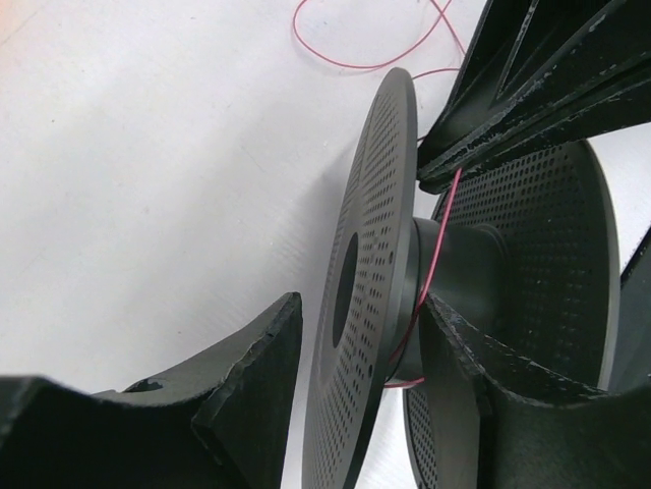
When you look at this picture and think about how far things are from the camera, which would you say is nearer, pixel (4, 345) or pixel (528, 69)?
pixel (528, 69)
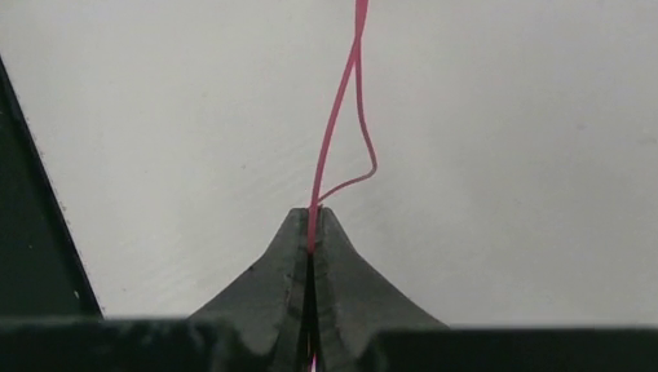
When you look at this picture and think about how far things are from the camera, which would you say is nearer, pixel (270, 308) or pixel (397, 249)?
pixel (270, 308)
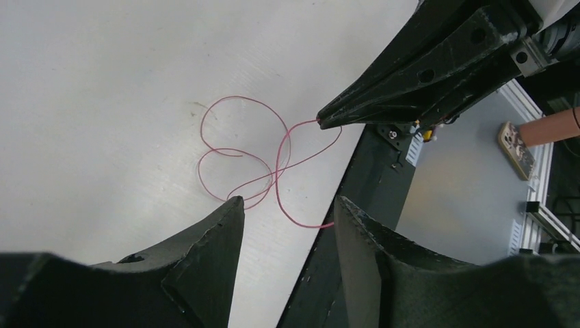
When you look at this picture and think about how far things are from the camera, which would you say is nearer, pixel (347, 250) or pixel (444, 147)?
pixel (347, 250)
